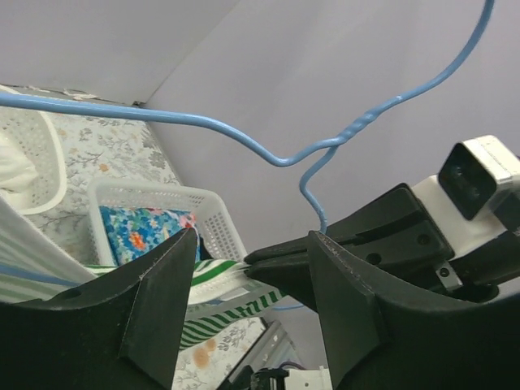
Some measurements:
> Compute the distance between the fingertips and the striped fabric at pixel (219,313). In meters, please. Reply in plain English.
My estimate: 0.102 m.
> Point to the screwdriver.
I don't see the screwdriver anywhere in the frame.
